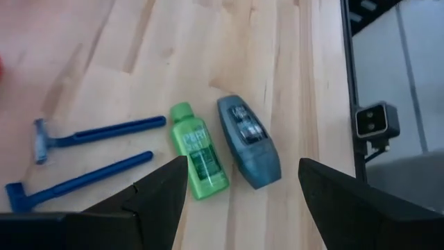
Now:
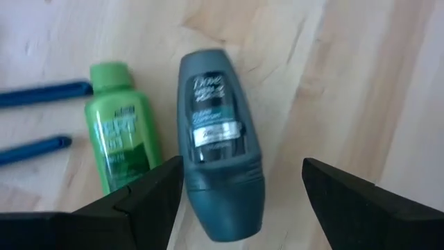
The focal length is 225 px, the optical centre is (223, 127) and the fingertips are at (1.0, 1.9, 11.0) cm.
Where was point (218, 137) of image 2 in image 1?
[255, 132]
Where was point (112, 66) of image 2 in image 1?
[185, 105]
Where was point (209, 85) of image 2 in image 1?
[241, 110]
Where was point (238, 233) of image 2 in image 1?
[271, 179]
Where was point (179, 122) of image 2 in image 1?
[227, 130]
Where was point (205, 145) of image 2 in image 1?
[250, 136]
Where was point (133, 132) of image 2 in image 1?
[206, 138]
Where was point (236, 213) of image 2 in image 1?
[269, 168]
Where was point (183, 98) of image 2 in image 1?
[228, 118]
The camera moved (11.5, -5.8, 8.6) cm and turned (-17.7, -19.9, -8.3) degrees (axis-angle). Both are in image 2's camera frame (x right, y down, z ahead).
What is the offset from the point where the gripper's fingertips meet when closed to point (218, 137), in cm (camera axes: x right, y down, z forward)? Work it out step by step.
Match in image 1: (255, 132)
Lens distortion: small
Corrected for the turn = (255, 132) rotated by (17.7, 19.9, 8.3) degrees = (351, 68)
Parallax in x = 351 - 218 = 133 px
Pixels from centre = 351 - 223 = 128 px
Depth = (focal length * move right - pixels from centre * move ahead) / parallax = (225 * 11.5 - 128 * 8.6) / 133 = (2587.5 - 1100.8) / 133 = 1486.7 / 133 = 11.2 cm
Right of the camera = (x - centre x) * depth / focal length = (218 - 223) * 11.2 / 225 = -0.2 cm
Down from the camera = (y - centre y) * depth / focal length = (137 - 127) * 11.2 / 225 = 0.5 cm
Offset = (right, down, depth) - fingertips = (-0.2, 0.5, 11.2) - (1.0, 1.9, 11.0) = (-1.2, -1.4, 0.2) cm
Would closing now pinch that exact spot? maybe
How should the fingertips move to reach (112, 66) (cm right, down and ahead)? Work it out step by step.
Match in image 1: (185, 105)
Lens distortion: small
Corrected for the turn = (185, 105) rotated by (17.7, 19.9, 8.3) degrees = (274, 29)
Parallax in x = 274 - 112 = 162 px
Pixels from centre = 274 - 223 = 51 px
Depth = (focal length * move right - pixels from centre * move ahead) / parallax = (225 * 11.5 - 51 * 8.6) / 162 = (2587.5 - 438.6) / 162 = 2148.9 / 162 = 13.3 cm
Right of the camera = (x - centre x) * depth / focal length = (112 - 223) * 13.3 / 225 = -6.6 cm
Down from the camera = (y - centre y) * depth / focal length = (66 - 127) * 13.3 / 225 = -3.6 cm
Offset = (right, down, depth) - fingertips = (-6.6, -3.6, 13.3) - (1.0, 1.9, 11.0) = (-7.6, -5.5, 2.3) cm
Would closing now pinch that exact spot? no
